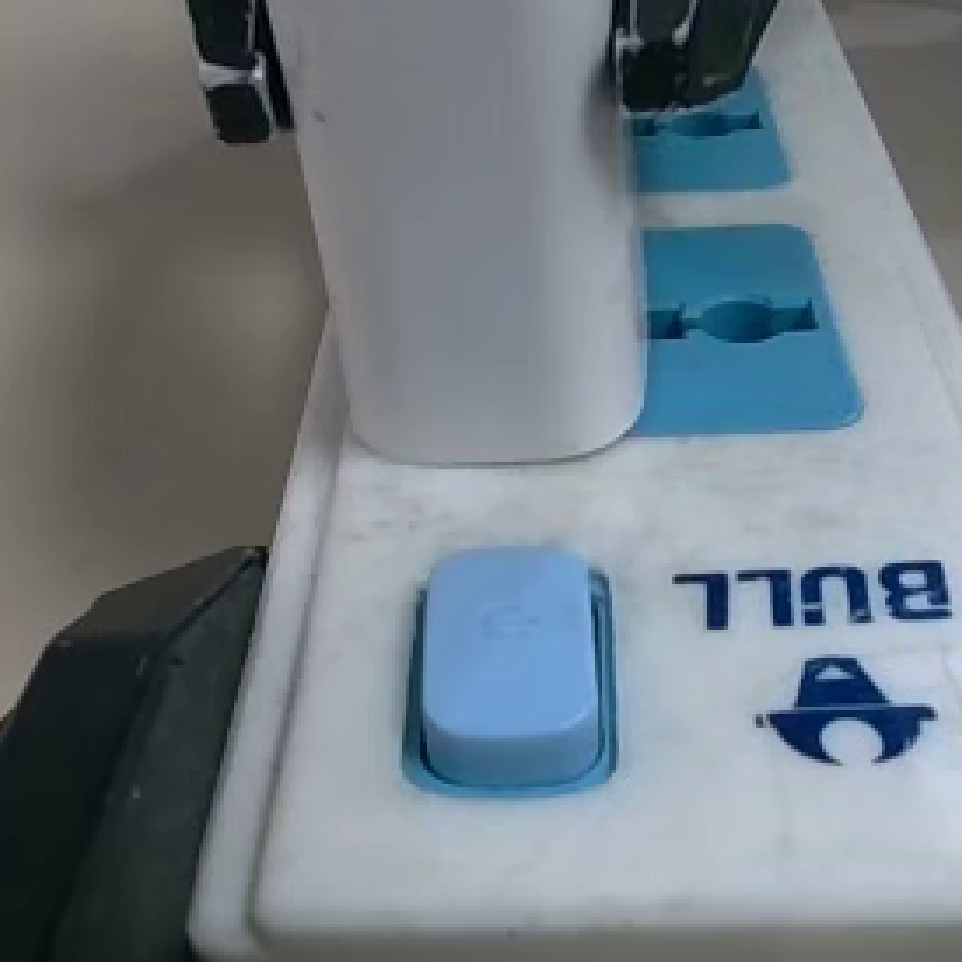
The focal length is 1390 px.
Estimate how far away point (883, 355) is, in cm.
11.4
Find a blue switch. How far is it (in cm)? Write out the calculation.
Location: (508, 662)
Edge pixels: (414, 671), (610, 671)
Size in the image = 610 - 414 = 196 px
Actual size ≈ 1.2 cm
Depth = focal length * actual size / size in the image = 1390 * 1.2 / 196 = 8.5 cm
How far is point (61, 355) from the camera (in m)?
0.175
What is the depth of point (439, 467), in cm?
10.5
